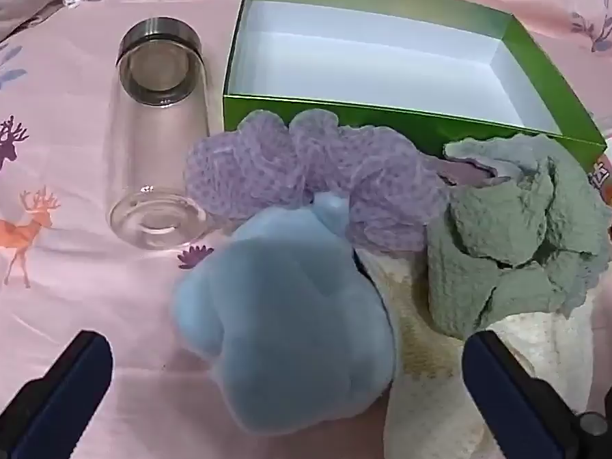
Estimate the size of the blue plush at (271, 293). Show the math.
Actual size ~ 7.9 cm
Edge pixels: (246, 222), (318, 422)
Size in pixels = sqrt((318 - 246)**2 + (422 - 222)**2) = 213 px
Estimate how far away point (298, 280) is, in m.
0.14
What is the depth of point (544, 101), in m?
0.31
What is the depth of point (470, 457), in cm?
16.1
